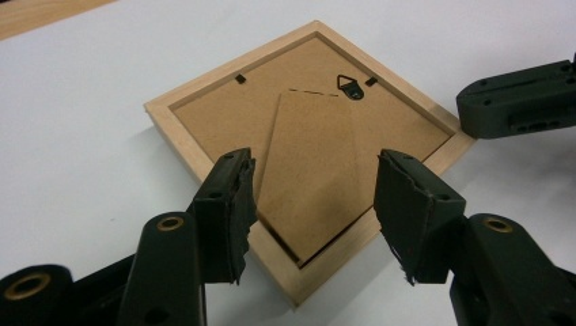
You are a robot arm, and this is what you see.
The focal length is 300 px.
Operator: What's the camera depth reading for the fold-out easel stand at pixel 313,178?
Robot: Approximately 12.9 centimetres
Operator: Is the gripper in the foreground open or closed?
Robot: Open
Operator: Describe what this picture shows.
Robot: Dark gripper fingers are spread above a light wooden picture frame that lies face down on a white surface, showing its brown backing, stand and small metal hanger.
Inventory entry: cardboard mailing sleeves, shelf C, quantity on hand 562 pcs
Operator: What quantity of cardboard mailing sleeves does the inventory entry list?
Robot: 562 pcs
Operator: What depth does the camera see the surface at 383,220 at?
Robot: Approximately 9.2 centimetres
Operator: Depth check: which is nearer the camera, the surface at 40,105 or the surface at 401,118?
Robot: The surface at 401,118
Operator: Depth estimate for the surface at 207,23, please.
Robot: Approximately 23.5 centimetres
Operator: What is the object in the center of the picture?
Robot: It is a wooden picture frame lying face down.
